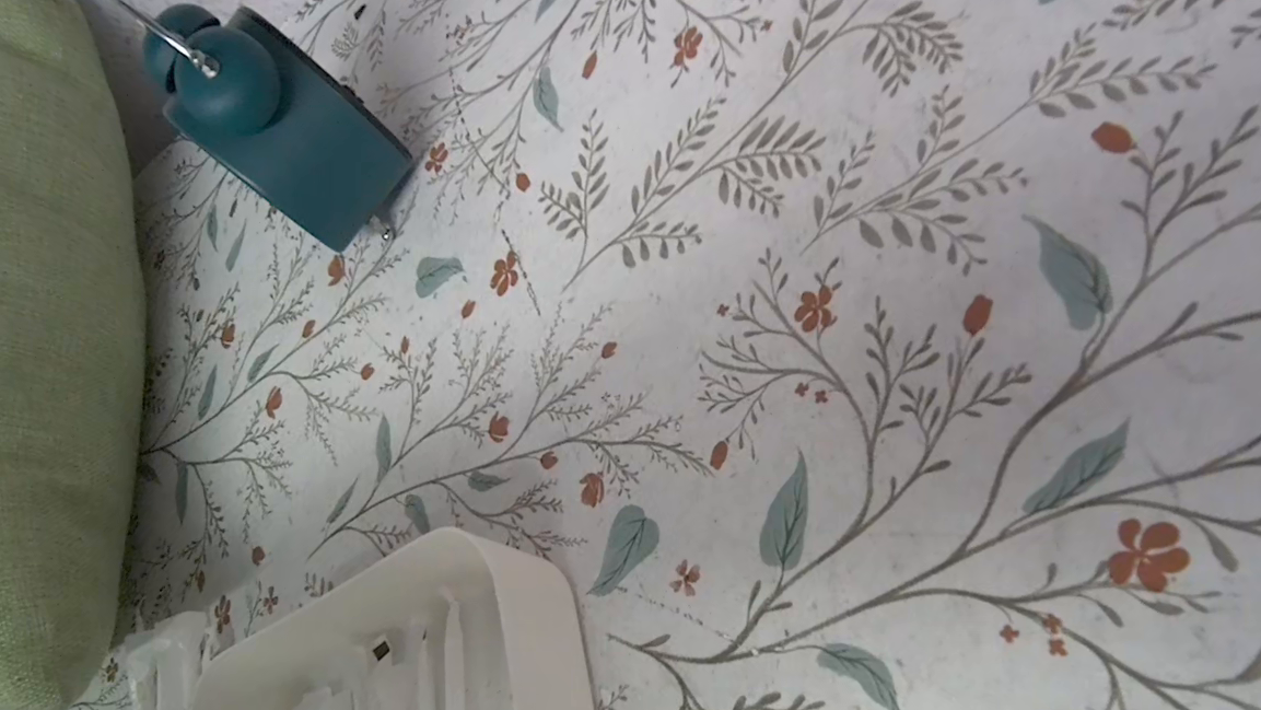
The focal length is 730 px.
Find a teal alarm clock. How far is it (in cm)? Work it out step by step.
Pixel: (255, 101)
Endpoints: (209, 153), (297, 47)
Span in pixels = √((297 - 209)² + (153 - 47)²) = 138 px
Physical span ≈ 5.3 cm
Depth = focal length × physical span / span in pixels = 730 × 5.3 / 138 = 28.0 cm
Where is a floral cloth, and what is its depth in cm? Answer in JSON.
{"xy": [1064, 283], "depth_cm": 18.6}
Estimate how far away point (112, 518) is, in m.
0.39
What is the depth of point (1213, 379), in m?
0.17
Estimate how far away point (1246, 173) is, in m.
0.17
